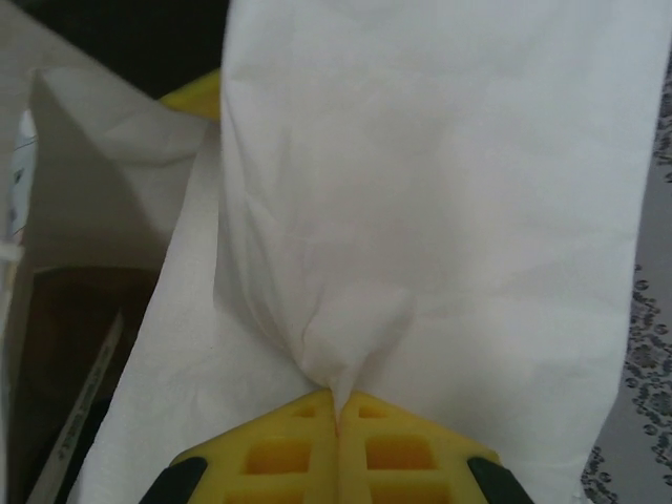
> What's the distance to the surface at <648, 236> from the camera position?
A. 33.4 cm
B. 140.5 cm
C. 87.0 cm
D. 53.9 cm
D
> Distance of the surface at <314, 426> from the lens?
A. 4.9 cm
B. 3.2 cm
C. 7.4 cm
C
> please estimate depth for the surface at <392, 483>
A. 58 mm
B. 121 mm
A
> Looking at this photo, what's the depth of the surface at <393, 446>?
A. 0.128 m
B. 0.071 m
B
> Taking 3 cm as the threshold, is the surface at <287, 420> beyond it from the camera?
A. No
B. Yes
B
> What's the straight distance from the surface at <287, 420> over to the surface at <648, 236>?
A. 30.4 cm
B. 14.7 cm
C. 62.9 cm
C
